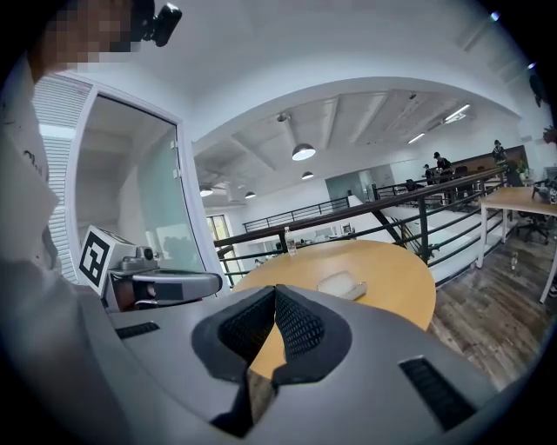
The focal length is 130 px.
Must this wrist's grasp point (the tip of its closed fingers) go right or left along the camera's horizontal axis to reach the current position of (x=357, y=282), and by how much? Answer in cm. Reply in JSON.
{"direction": "right", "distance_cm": 33.6}

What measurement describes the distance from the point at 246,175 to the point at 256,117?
5020 mm

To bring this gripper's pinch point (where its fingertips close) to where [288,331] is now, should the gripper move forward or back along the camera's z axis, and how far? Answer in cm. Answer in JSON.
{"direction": "back", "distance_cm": 2.6}

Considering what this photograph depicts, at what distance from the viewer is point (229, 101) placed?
3.569 feet

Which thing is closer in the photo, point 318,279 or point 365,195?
point 318,279

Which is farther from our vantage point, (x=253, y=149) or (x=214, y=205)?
(x=214, y=205)

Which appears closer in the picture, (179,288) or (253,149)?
(179,288)

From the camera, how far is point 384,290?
362 mm

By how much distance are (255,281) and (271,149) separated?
4.95m

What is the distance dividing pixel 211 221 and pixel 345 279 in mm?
6369

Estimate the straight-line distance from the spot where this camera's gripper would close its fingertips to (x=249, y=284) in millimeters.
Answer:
720

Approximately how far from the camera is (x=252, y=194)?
6358mm

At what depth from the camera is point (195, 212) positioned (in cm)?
111.5

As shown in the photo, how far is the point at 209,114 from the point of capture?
1.16 m

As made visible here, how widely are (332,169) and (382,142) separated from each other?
2968 millimetres

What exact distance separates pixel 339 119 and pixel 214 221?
21.993 ft

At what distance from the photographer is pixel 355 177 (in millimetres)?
5740

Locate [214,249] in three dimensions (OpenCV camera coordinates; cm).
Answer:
(-65.0, 31.1, 123.3)

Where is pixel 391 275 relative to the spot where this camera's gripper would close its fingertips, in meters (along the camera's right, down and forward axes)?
(0.469, 0.177, 0.312)

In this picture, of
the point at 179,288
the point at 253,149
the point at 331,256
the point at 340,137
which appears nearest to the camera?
the point at 179,288

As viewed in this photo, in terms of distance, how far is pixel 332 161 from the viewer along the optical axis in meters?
5.71

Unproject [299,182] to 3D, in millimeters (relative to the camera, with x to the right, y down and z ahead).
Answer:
(1009, -1796, 6160)

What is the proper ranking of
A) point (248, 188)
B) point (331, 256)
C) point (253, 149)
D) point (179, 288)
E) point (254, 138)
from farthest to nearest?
point (248, 188) → point (253, 149) → point (254, 138) → point (331, 256) → point (179, 288)

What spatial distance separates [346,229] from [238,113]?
250.34 inches

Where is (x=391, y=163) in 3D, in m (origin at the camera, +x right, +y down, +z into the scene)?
(5.578, -2.759, 5.065)

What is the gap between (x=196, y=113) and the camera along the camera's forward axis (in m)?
1.20

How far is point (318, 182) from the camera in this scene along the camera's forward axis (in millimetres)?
6128
